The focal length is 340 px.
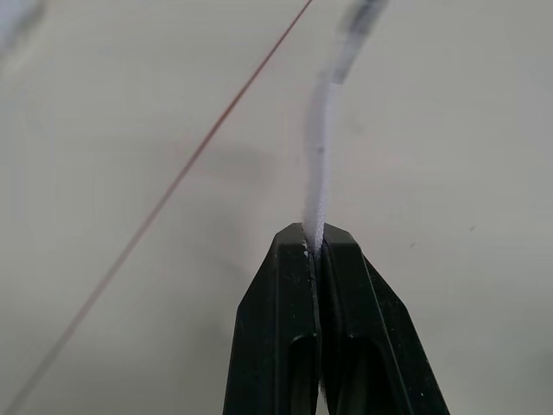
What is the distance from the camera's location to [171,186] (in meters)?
0.164

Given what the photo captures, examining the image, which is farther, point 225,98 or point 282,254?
point 225,98

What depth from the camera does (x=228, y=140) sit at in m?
0.172

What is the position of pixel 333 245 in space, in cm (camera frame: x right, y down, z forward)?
(1.2, 0.8, 7.6)

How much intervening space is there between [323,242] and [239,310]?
1.00 inches

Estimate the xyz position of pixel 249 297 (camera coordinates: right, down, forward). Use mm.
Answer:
(-5, 17, 67)

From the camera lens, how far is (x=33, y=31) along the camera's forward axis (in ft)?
0.705

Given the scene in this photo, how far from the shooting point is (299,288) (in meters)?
0.066

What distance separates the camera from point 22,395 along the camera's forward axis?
0.430 feet

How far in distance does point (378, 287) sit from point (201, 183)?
4.45 inches

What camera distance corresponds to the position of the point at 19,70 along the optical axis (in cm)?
21.1

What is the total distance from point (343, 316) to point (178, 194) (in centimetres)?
11.8

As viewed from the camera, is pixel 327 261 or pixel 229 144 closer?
pixel 327 261

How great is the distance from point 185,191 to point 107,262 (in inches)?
1.82

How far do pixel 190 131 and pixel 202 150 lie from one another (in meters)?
0.015

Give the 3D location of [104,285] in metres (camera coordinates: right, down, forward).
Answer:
(-0.074, 0.033, 0.146)

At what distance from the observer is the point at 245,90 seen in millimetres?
185

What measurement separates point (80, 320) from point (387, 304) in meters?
0.130

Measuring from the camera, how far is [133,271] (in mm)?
147

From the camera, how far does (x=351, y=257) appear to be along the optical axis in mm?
73
